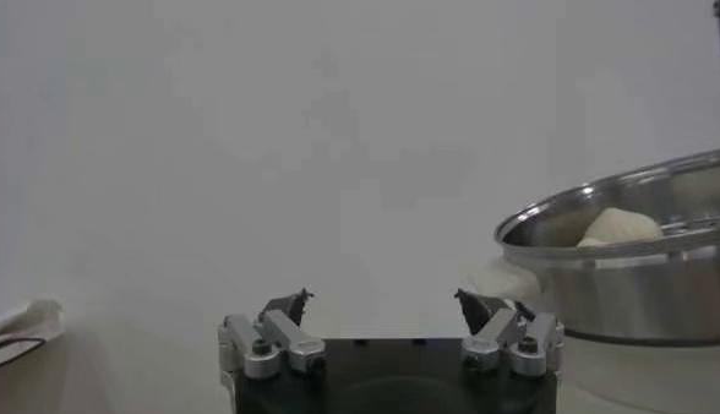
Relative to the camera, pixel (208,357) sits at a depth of 671 millimetres.
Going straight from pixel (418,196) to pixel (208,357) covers 439 millimetres.
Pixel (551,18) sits 653 millimetres from the camera.
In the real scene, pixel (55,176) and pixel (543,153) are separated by 785 millimetres, point to point.
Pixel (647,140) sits 671 millimetres from the camera.
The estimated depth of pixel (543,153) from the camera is 668 millimetres.
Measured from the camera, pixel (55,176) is 629 millimetres away.
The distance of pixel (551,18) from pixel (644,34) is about 161 millimetres.
